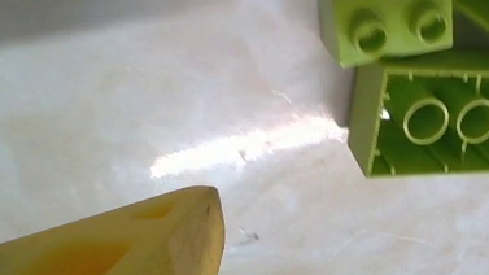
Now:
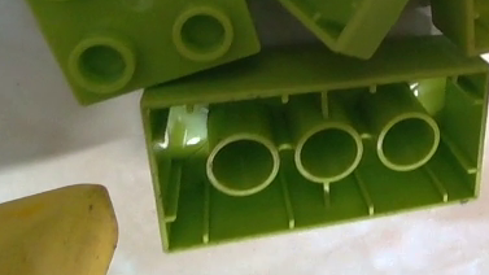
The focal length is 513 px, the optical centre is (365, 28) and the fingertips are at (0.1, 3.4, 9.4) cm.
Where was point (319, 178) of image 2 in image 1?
[468, 138]
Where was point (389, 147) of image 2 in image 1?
out of view
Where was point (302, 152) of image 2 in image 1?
[463, 118]
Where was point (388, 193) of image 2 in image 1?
out of view
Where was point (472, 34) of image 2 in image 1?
out of view
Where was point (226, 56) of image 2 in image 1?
[441, 46]
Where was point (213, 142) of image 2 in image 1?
[410, 102]
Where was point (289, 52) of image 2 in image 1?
[463, 49]
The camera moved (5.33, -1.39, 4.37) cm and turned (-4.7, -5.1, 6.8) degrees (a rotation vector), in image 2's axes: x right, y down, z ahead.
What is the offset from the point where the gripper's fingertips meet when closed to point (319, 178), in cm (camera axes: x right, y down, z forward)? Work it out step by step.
Match in image 1: (468, 138)
Lens distortion: small
With the camera's turn undone = (468, 138) rotated by (4.7, 5.1, -6.8) degrees = (525, 81)
Shift in x = 525 - 319 = 206 px
Pixels from centre = 525 - 365 = 160 px
Depth = (focal length × move right - pixels from centre × move ahead) / shift = (513 × 5.33 - 160 × 4.37) / 206 = (2734.29 - 699.2) / 206 = 2035.09 / 206 = 9.9 cm
Right of the camera = (x - centre x) × depth / focal length = (319 - 365) × 9.9 / 513 = -0.9 cm
Down from the camera = (y - centre y) × depth / focal length = (178 - 28) × 9.9 / 513 = 2.9 cm
From the fingertips = (right, down, depth) - fingertips = (-0.9, 2.9, 9.9) - (0.1, 3.4, 9.4) = (-1.0, -0.5, 0.5) cm
If I closed now, would that point be between the fingertips? maybe
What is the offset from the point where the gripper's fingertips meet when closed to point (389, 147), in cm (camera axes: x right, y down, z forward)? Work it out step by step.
Match in image 1: out of view, so can't triangulate
Depth by eye ≈ 10.4 cm
Right of the camera = (x - centre x) × depth / focal length = (389 - 365) × 10.4 / 513 = 0.5 cm
Down from the camera = (y - centre y) × depth / focal length = (147 - 28) × 10.4 / 513 = 2.4 cm
From the fingertips = (right, down, depth) - fingertips = (0.5, 2.4, 10.4) - (0.1, 3.4, 9.4) = (0.4, -1.0, 1.0) cm
If I closed now, would that point be between the fingertips? maybe
